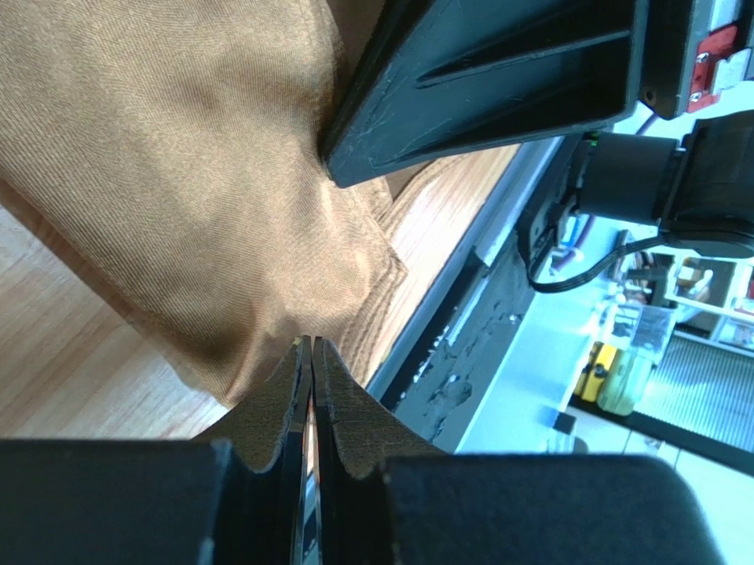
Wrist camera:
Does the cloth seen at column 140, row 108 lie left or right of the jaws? Left.
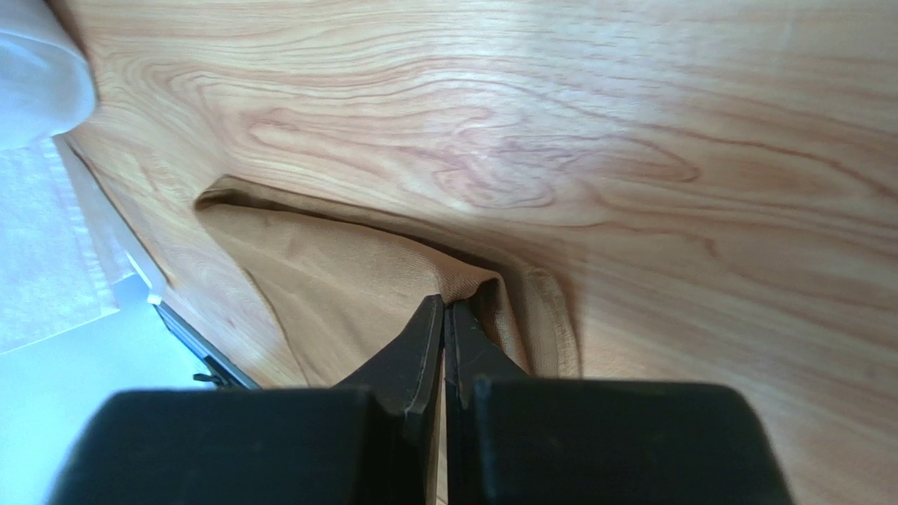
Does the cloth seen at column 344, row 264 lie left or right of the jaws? Left.
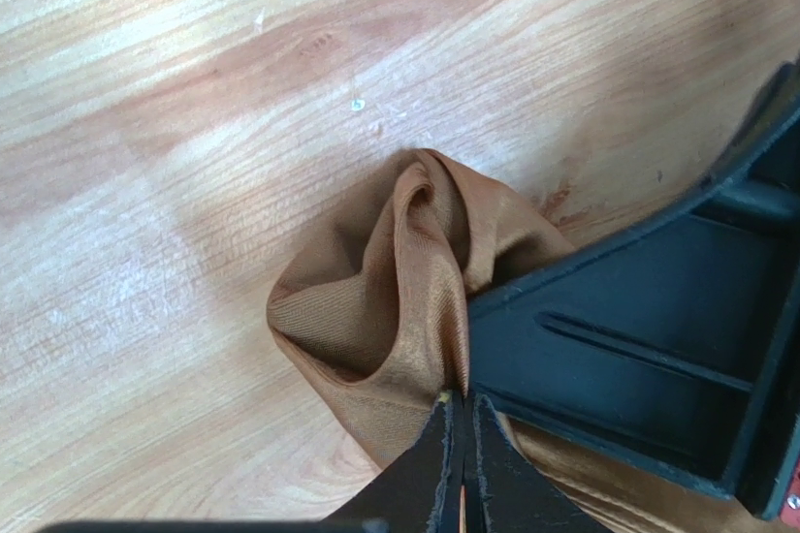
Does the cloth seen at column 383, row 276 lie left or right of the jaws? Left.
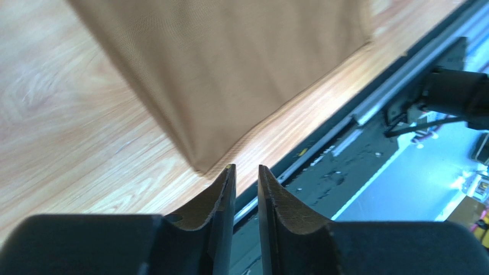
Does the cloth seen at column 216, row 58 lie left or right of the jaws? Left.
